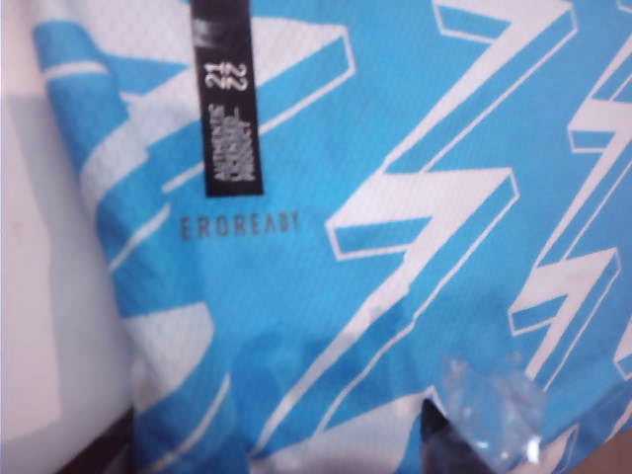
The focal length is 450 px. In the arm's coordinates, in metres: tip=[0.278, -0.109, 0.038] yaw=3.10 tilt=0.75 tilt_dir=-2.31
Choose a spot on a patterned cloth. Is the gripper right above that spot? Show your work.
Patterned cloth: pixel (394, 198)
Going straight down, the gripper lands at: (237, 386)
Error right in the picture ≈ 0.051 m
Error up in the picture ≈ 0.054 m
Picture right, in the arm's axes = (cos(yaw), sin(yaw)) = (cos(3.10), sin(3.10)) = (-0.999, 0.042)
Picture up, in the arm's axes = (-sin(yaw), cos(yaw)) = (-0.042, -0.999)
Move = error right × picture right + error up × picture up = 0.051 × (-0.999, 0.042) + 0.054 × (-0.042, -0.999) = (-0.053, -0.052) m
New position = tip + move = (0.278, -0.109) + (-0.053, -0.052) = (0.225, -0.161) m
Length of the move = √((-0.053)² + (-0.052)²) = 0.074 m
Lined up (within 0.02 m)? 0.074 ≥ 0.02, so no
